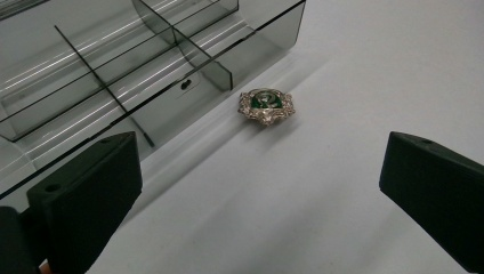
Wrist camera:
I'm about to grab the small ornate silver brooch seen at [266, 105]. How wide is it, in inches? 1.3in
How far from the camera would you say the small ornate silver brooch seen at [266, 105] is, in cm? 14.9cm
